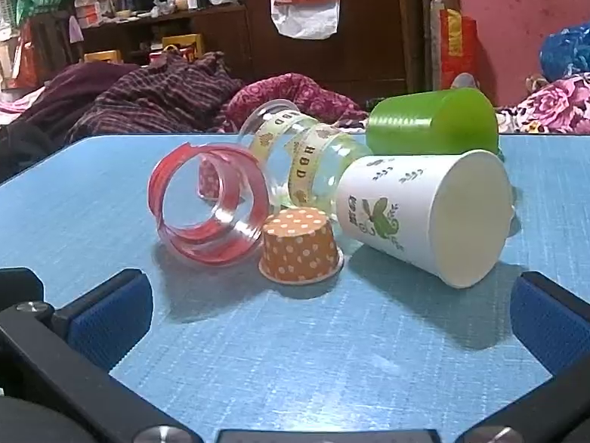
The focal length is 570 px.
Question: If you number the objects in this photo along a horizontal line so that the orange dotted cup located at <300, 246> gets a larger number than the green cup located at <434, 114>, do you start counting from the right or left?
A) left
B) right
Answer: B)

Question: Which is nearer the left edge of the frame, the green cup located at <434, 114> or the orange dotted cup located at <300, 246>?
A) the green cup
B) the orange dotted cup
Answer: B)

Question: After mirroring the image top-to-bottom, which would appear higher, the green cup located at <434, 114> or the orange dotted cup located at <300, 246>?
A) the orange dotted cup
B) the green cup
Answer: A)

